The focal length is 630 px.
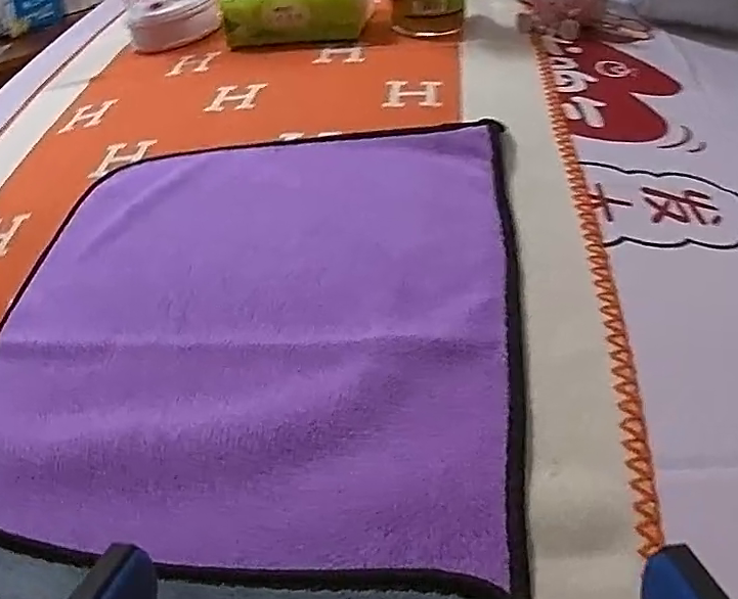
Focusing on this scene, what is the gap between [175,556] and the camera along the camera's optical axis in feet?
0.728

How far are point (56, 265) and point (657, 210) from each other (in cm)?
37.8

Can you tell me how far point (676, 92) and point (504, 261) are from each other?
0.955 feet

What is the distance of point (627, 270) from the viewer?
321 mm

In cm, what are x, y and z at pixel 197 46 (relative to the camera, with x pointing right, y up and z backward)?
(-18.4, 27.4, -61.6)

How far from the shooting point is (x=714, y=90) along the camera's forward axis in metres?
0.480

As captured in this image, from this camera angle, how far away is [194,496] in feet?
0.790

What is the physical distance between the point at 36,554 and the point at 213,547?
82 millimetres

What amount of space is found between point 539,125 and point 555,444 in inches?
10.49

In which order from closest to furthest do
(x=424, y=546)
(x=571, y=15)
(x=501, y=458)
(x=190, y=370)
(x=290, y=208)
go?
1. (x=424, y=546)
2. (x=501, y=458)
3. (x=190, y=370)
4. (x=290, y=208)
5. (x=571, y=15)

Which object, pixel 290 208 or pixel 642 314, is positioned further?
pixel 290 208

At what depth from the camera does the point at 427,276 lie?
31.9 centimetres

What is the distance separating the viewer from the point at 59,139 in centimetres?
50.8

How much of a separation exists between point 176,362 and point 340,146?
0.195m

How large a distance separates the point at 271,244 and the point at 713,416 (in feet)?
0.809

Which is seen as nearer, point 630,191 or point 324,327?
point 324,327

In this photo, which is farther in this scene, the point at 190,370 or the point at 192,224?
the point at 192,224

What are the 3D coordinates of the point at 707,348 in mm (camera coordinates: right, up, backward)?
(167, -21, -277)

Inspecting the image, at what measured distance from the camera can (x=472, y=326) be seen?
29.1 cm

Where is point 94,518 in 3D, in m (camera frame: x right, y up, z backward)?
(-0.118, -0.090, -0.237)

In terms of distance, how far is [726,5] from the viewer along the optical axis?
0.547 m

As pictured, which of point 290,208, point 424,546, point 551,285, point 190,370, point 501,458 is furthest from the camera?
point 290,208

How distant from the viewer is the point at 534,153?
403 millimetres
